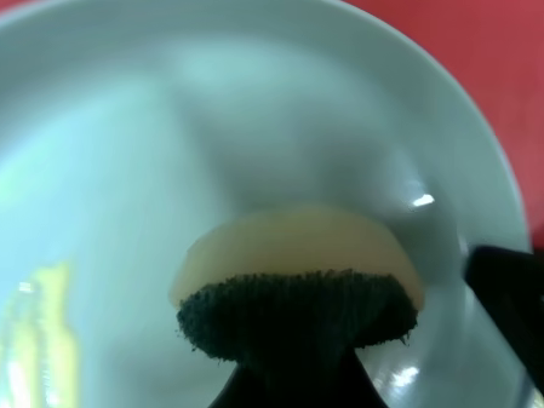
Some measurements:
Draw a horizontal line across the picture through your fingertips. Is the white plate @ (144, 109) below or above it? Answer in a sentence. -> The white plate @ (144, 109) appears above the fingertips in the picture.
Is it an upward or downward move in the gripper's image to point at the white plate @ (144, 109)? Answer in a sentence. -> Head up to aim at the white plate @ (144, 109).
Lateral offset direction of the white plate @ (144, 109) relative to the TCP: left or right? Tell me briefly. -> Should be left.
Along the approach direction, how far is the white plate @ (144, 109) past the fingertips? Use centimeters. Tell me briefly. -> The white plate @ (144, 109): 2.7cm.
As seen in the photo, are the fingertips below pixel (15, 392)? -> No.
